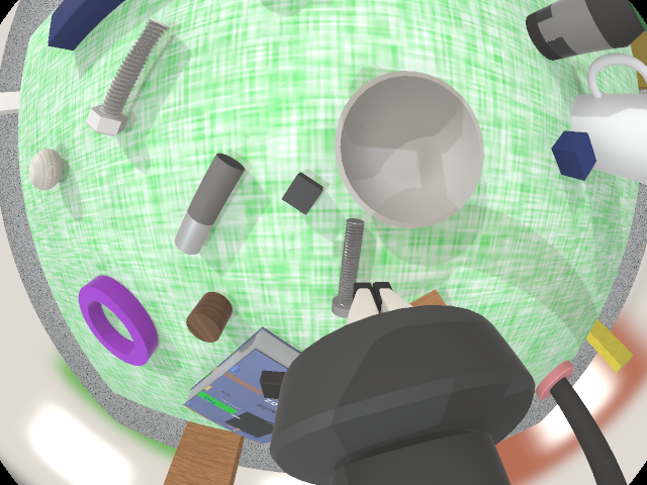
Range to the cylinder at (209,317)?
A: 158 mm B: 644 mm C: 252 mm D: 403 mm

A

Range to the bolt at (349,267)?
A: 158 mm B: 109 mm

A

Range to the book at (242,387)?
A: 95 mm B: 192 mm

B

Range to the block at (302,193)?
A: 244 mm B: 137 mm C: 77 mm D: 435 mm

B

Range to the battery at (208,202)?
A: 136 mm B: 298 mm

A

